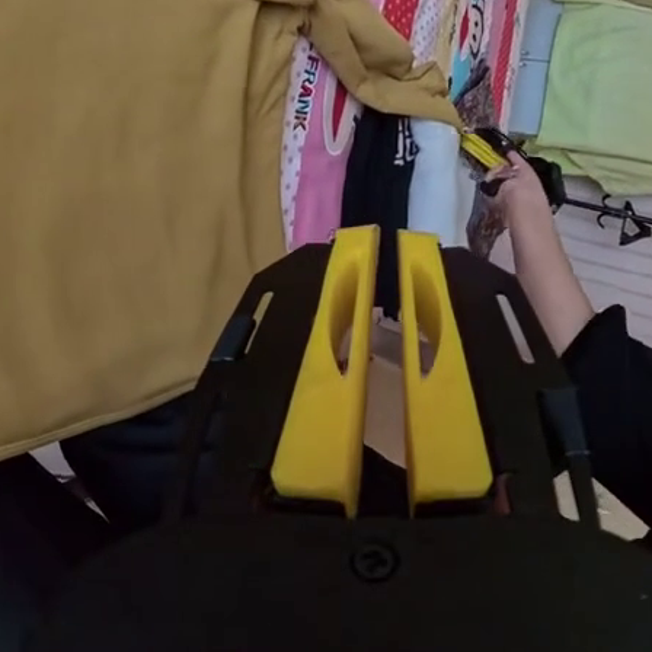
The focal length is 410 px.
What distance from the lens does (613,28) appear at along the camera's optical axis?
3.903 feet

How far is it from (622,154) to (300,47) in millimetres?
1743

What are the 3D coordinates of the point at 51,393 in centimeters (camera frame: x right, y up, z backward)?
(-20.6, -5.8, -27.7)

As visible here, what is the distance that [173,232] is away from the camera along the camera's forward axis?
1.051ft

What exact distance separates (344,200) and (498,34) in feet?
2.33

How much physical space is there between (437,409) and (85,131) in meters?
0.28

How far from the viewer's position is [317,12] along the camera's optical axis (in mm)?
332

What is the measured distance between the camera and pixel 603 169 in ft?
4.95

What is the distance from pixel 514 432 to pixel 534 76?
2.00 metres

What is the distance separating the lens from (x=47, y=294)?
0.829ft

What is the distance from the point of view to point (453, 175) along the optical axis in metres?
0.51

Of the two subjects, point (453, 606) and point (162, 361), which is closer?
point (453, 606)

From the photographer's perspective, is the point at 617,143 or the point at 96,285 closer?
the point at 96,285

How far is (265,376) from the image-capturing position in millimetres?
86

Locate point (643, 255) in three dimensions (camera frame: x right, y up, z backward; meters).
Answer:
(1.591, 0.294, -1.631)

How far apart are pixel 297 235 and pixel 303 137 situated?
107mm

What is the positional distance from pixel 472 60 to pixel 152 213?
0.74m

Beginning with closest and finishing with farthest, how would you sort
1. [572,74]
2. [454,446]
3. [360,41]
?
[454,446], [360,41], [572,74]

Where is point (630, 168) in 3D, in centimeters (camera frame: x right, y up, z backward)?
(137.5, 67.0, -141.1)

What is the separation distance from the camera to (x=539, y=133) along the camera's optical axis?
1.53 metres

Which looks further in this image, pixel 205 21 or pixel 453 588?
pixel 205 21

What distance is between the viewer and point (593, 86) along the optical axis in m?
1.33

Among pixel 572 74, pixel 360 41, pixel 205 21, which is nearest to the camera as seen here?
pixel 205 21
